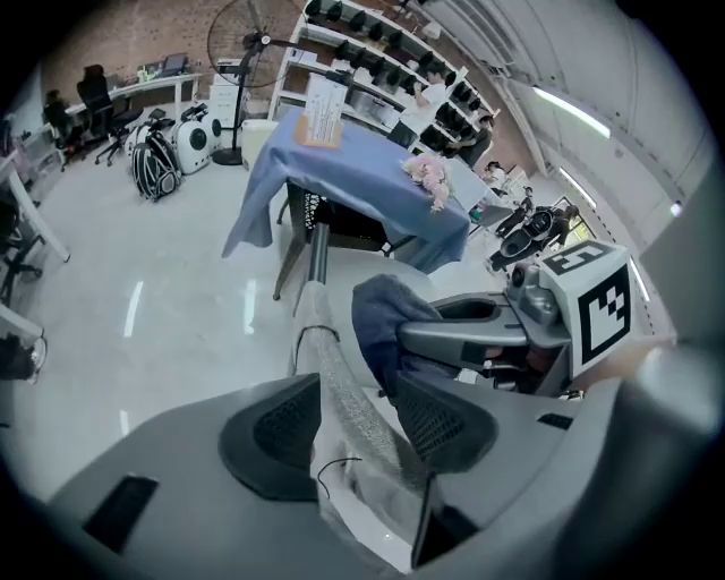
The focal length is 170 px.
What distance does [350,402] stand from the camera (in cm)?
10.5

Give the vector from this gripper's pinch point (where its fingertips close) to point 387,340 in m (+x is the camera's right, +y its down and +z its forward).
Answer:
(0.018, -0.009, 0.037)

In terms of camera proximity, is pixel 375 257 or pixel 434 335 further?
pixel 375 257

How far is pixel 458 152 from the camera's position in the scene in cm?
214.1

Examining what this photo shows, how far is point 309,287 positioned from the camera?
0.525ft

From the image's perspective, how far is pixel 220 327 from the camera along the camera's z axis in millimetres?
616

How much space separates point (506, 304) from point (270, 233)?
57.0 centimetres

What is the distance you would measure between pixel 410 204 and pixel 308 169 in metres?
0.255

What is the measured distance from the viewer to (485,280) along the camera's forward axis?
6.675 ft

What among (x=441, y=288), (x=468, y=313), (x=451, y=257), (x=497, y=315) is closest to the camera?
(x=497, y=315)

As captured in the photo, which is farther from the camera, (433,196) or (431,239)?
(431,239)

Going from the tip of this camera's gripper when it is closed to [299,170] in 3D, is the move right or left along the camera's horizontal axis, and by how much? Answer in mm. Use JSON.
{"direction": "left", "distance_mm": 111}

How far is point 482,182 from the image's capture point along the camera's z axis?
1343 mm

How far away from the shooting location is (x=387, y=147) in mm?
570

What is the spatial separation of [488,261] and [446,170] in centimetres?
289.4

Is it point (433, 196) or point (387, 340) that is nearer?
point (387, 340)

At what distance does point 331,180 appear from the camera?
0.295 m

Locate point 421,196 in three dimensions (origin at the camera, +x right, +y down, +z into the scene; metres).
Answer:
(0.160, -0.237, 0.387)

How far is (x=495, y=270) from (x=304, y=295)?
131.64 inches

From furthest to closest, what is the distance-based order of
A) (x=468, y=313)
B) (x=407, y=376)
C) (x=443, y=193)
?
(x=443, y=193), (x=468, y=313), (x=407, y=376)

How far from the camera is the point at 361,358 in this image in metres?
0.340

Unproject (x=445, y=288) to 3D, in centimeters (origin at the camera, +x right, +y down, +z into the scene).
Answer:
(81.6, -1.6, 150.0)

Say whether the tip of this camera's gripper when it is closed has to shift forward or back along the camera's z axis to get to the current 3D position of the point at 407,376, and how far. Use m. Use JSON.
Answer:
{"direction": "back", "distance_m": 0.026}

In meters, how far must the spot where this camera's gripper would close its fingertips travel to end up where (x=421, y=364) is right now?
0.052

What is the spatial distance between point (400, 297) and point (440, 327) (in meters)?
0.042

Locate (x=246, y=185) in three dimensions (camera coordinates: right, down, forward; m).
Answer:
(-0.868, -0.813, 1.061)

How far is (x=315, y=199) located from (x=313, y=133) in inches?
18.69
